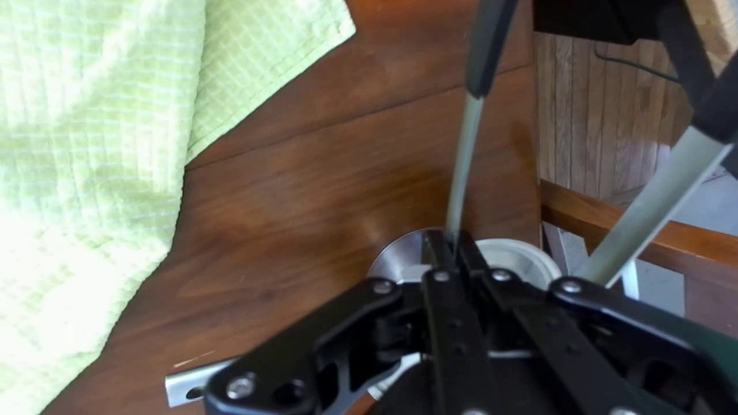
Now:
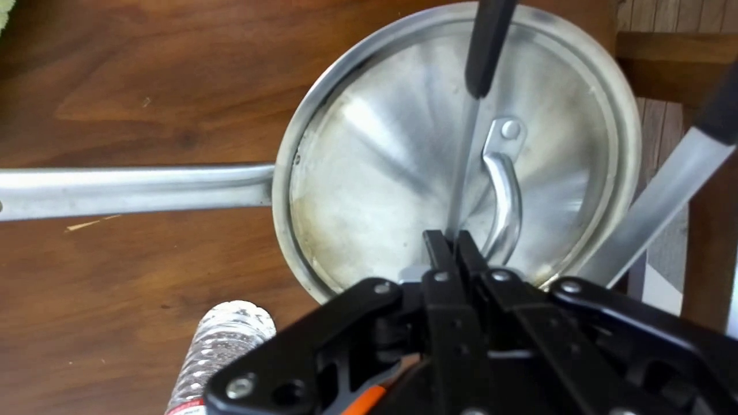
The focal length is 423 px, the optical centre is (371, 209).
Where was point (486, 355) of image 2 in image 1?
on the gripper
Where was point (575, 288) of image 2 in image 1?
on the gripper
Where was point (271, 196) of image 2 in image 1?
hidden
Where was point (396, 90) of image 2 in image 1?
hidden
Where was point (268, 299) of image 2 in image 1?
hidden
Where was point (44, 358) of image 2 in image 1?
out of view
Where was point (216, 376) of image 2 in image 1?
on the gripper
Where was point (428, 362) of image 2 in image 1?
on the gripper
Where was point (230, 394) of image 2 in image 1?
on the gripper
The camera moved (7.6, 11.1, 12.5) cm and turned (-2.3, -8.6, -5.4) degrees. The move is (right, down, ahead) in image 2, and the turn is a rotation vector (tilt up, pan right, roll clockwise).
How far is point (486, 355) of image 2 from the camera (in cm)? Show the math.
Match in image 1: it moves with the camera, so can't triangulate
Depth by eye ≈ 8.7 cm
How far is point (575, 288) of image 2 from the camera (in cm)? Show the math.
Match in image 1: it moves with the camera, so can't triangulate
Depth by eye ≈ 11.9 cm
